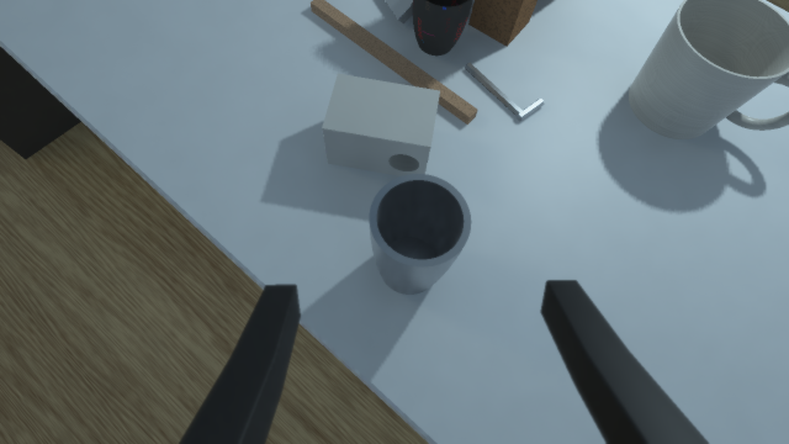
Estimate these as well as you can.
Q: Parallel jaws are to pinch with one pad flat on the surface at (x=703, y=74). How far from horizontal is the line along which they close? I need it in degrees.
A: 5 degrees.
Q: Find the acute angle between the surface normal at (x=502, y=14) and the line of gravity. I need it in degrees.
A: 90 degrees.
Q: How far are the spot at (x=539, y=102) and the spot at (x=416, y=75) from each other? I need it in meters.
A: 0.11 metres.
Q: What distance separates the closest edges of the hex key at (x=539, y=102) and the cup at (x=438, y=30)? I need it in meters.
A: 0.02 metres.
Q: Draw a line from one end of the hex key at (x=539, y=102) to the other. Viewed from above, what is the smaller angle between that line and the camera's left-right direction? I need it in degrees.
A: 51 degrees.
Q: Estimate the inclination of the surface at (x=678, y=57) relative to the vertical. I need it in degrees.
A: 5 degrees.
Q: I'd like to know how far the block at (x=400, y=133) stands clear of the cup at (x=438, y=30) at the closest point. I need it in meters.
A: 0.08 metres.
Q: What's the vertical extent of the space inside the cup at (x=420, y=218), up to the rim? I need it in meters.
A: 0.08 metres.
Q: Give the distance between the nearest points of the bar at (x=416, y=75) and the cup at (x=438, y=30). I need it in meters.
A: 0.02 metres.
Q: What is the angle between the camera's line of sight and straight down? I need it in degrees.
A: 24 degrees.
